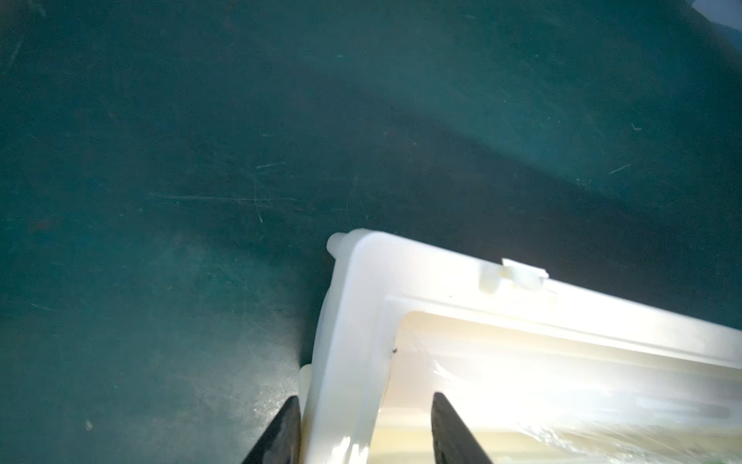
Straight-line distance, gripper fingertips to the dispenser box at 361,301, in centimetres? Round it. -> about 4 cm
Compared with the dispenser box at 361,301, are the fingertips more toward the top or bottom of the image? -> bottom
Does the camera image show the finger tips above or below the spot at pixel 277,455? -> above
